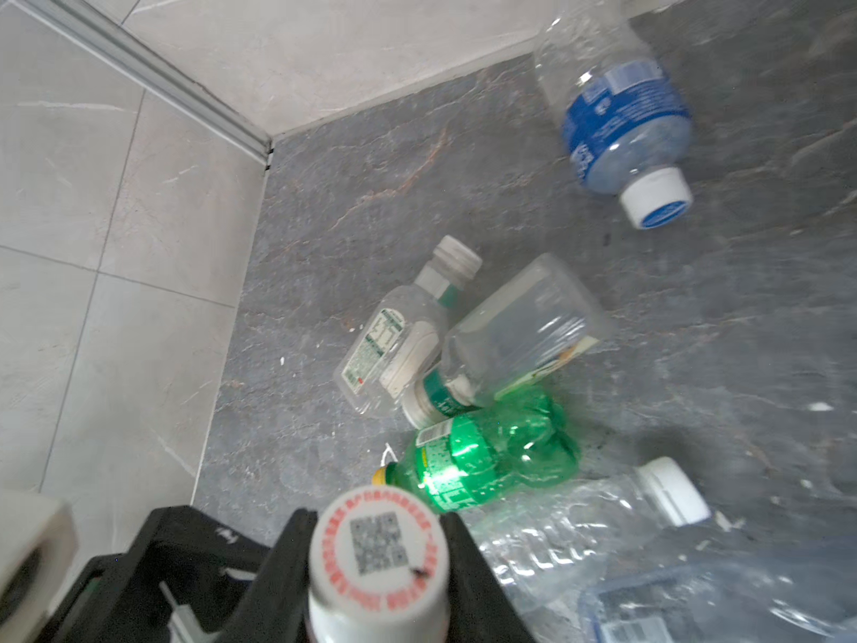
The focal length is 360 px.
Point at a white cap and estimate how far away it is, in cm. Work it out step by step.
Position in the image: (377, 556)
Endpoints: (309, 564), (449, 564)
Size in pixels = 449 - 309 = 140 px
Actual size ~ 2.8 cm
Distance = focal length * actual size / size in pixels = 360 * 2.8 / 140 = 7.2 cm
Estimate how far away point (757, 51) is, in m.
0.23
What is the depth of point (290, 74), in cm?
48.9
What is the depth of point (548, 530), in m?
0.26
